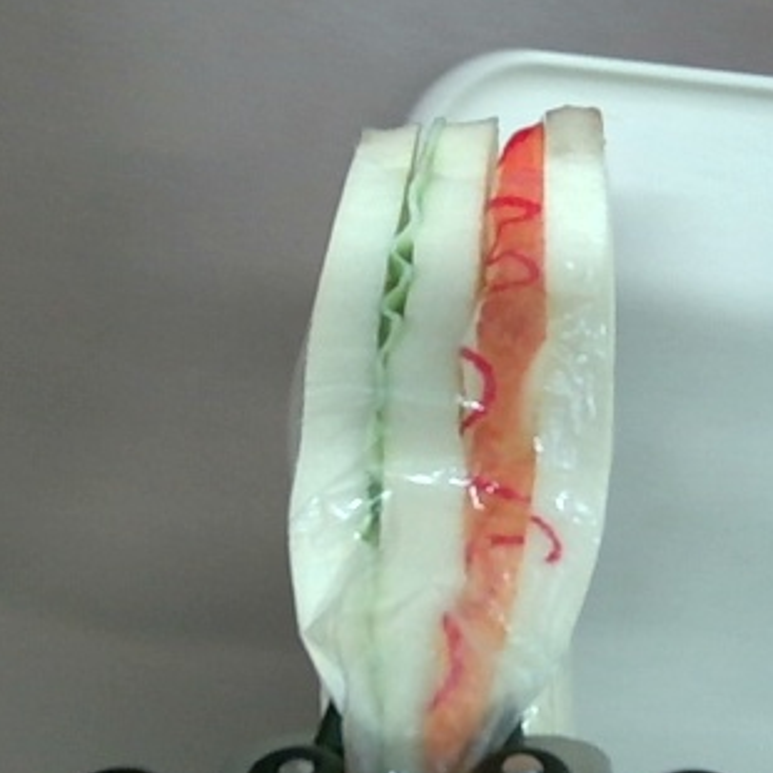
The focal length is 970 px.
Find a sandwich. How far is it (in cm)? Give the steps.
Pixel: (452, 450)
Opposite edges: (289, 532), (598, 542)
Apparent size = √((598 − 289)² + (542 − 532)²) = 309 px
Actual size ≈ 4.2 cm
Depth = focal length × actual size ÷ apparent size = 970 × 4.2 ÷ 309 = 13.2 cm
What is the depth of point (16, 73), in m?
0.269
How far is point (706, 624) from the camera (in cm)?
31.0
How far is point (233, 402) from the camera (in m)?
0.294
